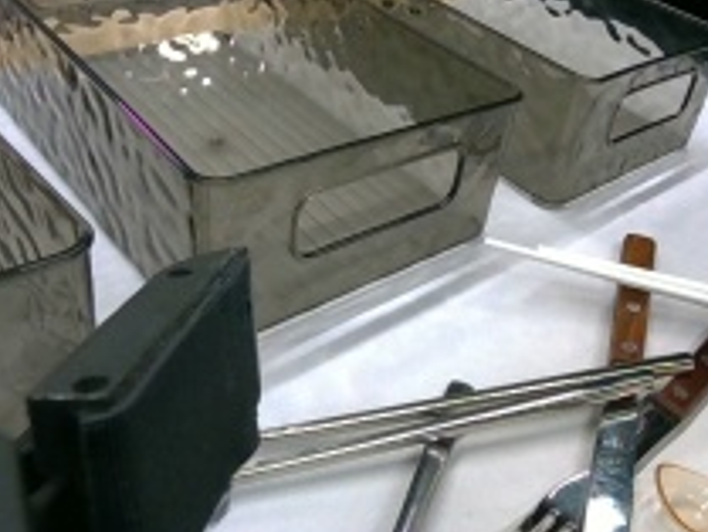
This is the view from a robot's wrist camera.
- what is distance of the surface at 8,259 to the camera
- ~28.0 centimeters
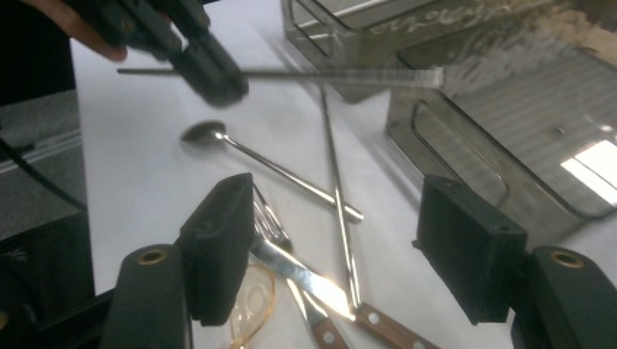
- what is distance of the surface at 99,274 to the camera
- ~21.7 centimeters
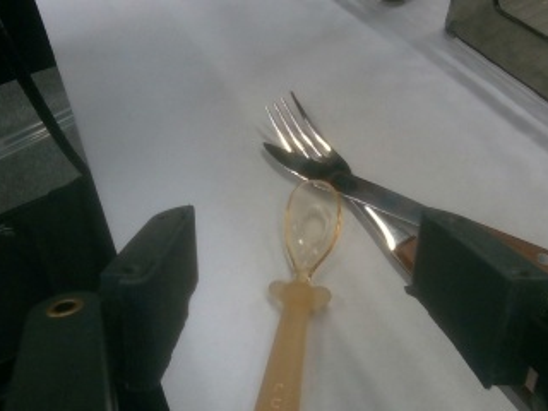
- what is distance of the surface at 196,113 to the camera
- ~24.3 centimeters
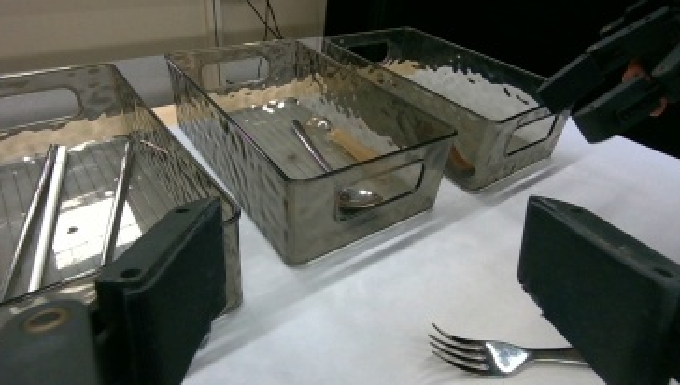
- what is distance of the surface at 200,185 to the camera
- ~25.7 centimeters
